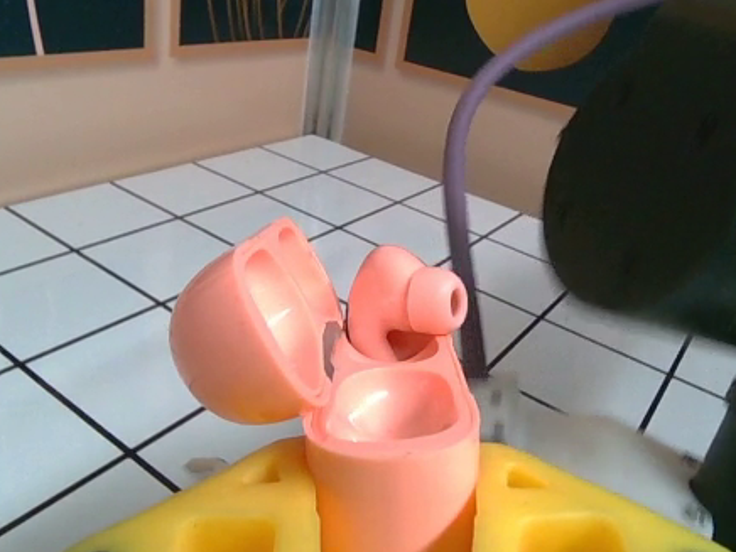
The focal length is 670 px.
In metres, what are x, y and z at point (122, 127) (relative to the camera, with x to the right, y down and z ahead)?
(-0.247, -0.150, 0.666)

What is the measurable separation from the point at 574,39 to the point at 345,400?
2.281 ft

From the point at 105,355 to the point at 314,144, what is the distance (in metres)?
0.467

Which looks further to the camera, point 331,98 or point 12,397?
point 331,98

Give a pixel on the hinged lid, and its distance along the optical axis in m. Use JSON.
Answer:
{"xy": [245, 338], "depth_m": 0.073}

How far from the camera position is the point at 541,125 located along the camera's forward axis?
734mm

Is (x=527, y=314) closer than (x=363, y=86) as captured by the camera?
Yes

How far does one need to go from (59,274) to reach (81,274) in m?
0.014

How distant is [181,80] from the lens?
704 millimetres

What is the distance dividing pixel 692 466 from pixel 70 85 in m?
0.594

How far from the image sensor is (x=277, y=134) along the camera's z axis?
862 millimetres

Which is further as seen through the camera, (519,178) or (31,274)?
(519,178)

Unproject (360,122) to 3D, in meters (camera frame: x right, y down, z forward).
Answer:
(-0.010, -0.205, 0.880)

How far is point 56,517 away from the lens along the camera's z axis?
301mm

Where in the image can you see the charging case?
[389,431]

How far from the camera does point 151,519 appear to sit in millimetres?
72

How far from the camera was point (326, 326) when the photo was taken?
9.3cm

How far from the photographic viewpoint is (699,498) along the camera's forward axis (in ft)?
0.598

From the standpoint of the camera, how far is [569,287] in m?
0.142
